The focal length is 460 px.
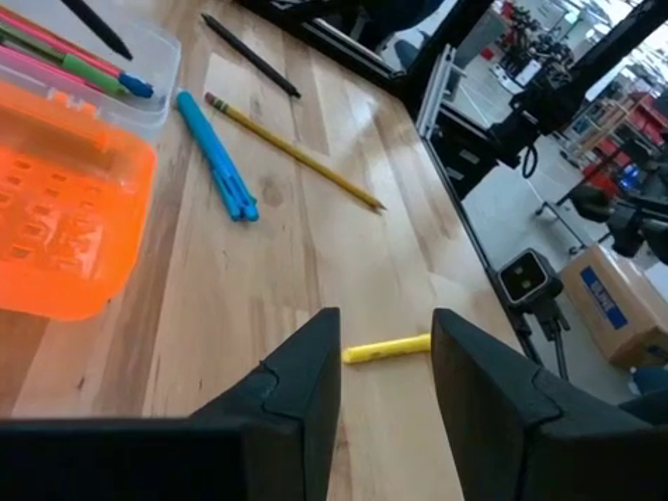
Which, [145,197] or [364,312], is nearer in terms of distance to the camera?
[145,197]

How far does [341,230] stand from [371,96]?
0.391m

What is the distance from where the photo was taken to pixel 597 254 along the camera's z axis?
2988 mm

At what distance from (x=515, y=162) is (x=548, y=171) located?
3382mm

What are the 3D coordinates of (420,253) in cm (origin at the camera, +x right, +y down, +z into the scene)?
(8.4, 0.3, 43.6)

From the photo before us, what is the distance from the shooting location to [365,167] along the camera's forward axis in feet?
1.643

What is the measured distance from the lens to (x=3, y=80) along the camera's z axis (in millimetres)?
245

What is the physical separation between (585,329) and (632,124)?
1754 mm

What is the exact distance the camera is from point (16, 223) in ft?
0.692

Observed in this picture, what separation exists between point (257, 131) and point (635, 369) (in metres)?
3.010

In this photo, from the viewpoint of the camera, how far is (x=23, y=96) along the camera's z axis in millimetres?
248

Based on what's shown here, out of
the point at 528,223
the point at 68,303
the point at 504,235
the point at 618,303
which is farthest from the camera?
the point at 528,223

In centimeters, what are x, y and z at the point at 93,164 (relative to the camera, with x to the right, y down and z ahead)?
(-13.9, -4.9, 26.7)

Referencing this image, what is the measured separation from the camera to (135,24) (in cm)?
35.8

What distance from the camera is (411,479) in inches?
9.72

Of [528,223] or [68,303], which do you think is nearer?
[68,303]

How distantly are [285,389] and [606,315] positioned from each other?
317.4cm

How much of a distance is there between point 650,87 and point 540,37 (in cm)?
92.9

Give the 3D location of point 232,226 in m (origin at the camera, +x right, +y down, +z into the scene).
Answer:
(-0.068, -0.016, 0.309)

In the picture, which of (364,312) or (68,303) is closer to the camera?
(68,303)

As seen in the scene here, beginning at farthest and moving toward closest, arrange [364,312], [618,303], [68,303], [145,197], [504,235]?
[504,235] > [618,303] > [364,312] > [145,197] > [68,303]

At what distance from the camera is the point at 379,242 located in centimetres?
40.7

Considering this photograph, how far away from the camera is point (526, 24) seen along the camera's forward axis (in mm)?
3674
